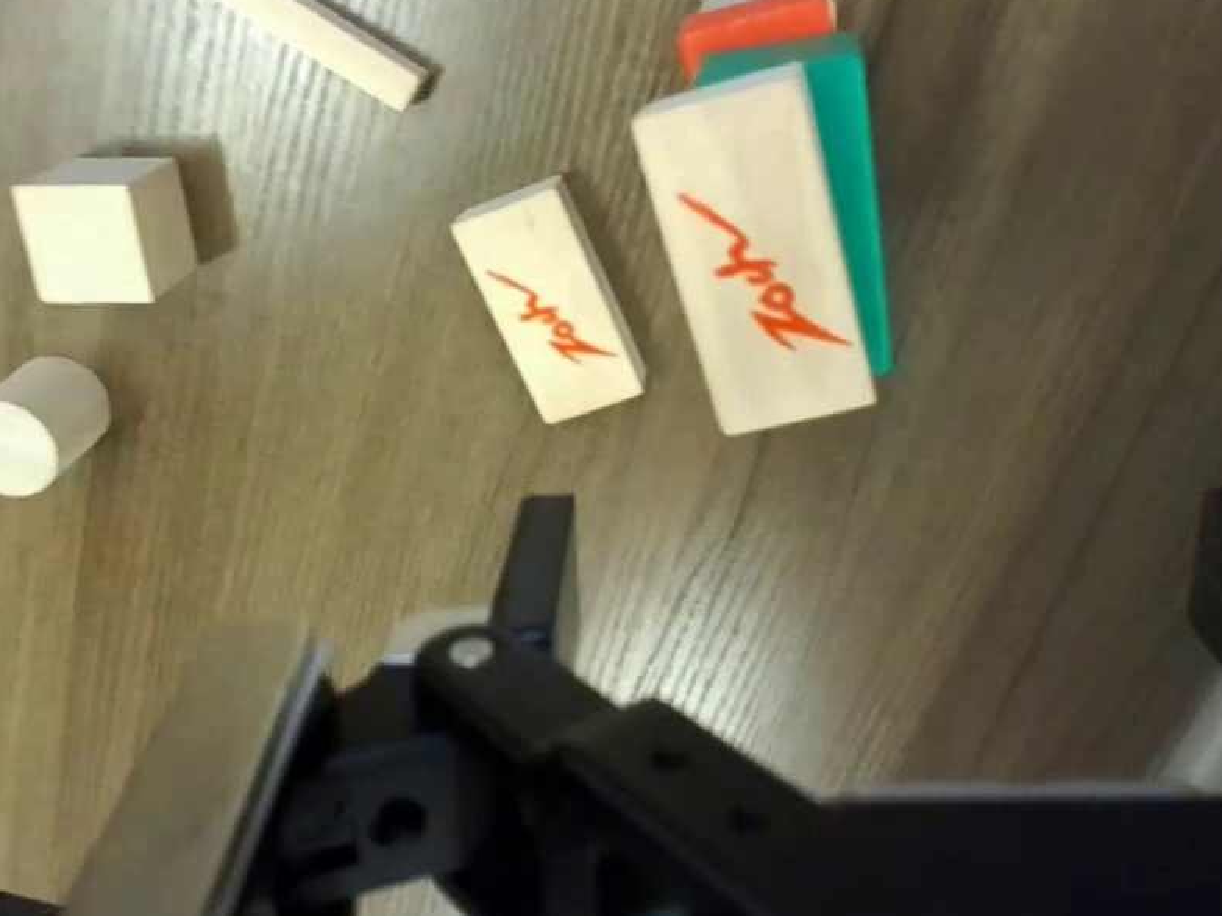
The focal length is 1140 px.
Ignore everything else; how wide is the rectangle block? -> Roughly 32 millimeters.
Please, the length of the rectangle block? -> That's around 62 millimeters.
